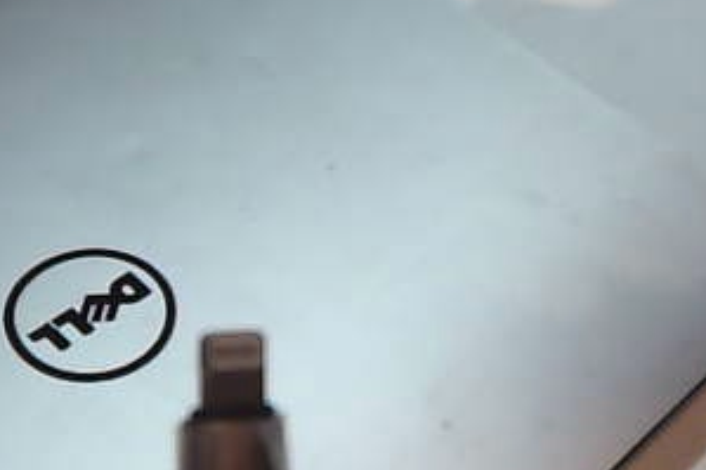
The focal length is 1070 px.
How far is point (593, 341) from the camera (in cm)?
26.7
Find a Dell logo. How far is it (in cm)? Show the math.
Position in the image: (90, 312)
Edges: (5, 315), (173, 315)
Size in pixels = 173 - 5 = 168 px
Real size ≈ 3.9 cm
Distance = focal length · real size / size in pixels = 1070 · 3.9 / 168 = 24.8 cm
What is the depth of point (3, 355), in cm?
24.8
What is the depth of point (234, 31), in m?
0.322
